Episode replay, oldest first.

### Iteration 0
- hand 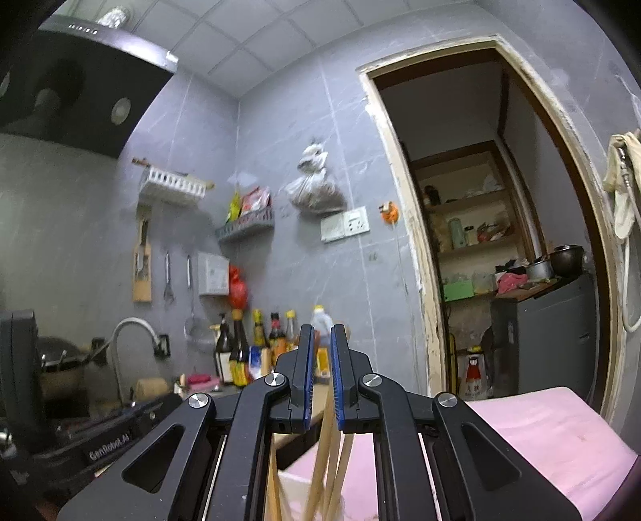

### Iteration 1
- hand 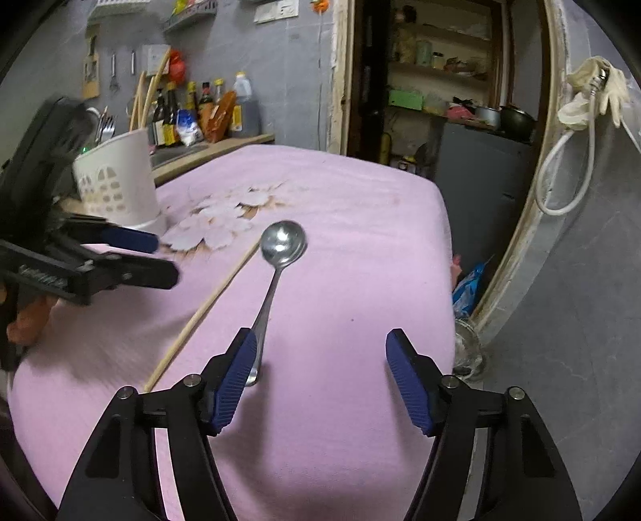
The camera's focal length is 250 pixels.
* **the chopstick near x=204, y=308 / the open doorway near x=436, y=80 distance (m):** 2.126
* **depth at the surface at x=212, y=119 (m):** 0.692
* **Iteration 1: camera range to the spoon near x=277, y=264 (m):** 0.214
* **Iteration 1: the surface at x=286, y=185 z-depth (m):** 0.360
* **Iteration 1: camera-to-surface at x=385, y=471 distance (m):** 0.088
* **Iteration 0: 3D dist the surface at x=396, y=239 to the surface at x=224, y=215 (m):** 0.774
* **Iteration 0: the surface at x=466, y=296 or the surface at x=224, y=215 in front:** surface at x=224, y=215
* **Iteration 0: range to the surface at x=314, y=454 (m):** 0.319
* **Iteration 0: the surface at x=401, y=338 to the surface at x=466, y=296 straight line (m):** 1.194
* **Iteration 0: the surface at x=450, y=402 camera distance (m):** 0.063
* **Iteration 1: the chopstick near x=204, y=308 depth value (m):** 0.168
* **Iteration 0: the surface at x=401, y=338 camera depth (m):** 0.699
